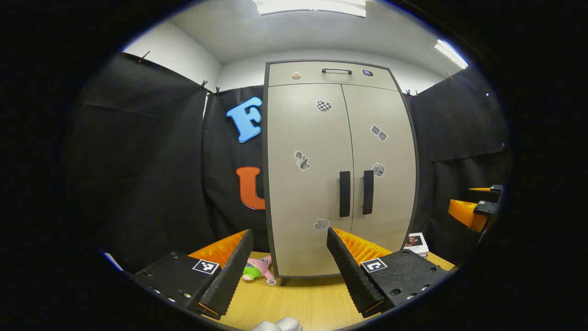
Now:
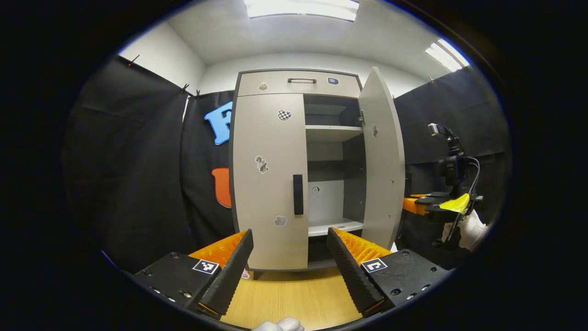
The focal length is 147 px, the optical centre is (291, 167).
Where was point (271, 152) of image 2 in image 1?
[312, 146]
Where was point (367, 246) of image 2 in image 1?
on the gripper
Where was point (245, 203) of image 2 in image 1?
[282, 205]
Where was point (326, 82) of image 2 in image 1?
[361, 73]
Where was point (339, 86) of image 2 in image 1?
[375, 78]
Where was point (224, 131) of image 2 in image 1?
[248, 128]
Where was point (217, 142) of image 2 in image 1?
[241, 140]
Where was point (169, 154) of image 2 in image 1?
[189, 153]
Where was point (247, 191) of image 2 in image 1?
[285, 192]
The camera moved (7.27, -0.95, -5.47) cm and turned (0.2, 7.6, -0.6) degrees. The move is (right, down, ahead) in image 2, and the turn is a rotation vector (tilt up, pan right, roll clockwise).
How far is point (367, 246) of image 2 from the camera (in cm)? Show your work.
Match in image 1: it moves with the camera, so can't triangulate
Estimated depth: about 9.5 cm
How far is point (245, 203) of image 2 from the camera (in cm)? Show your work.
Match in image 1: (282, 205)
Lens distortion: too large to triangulate
Estimated depth: about 46.2 cm
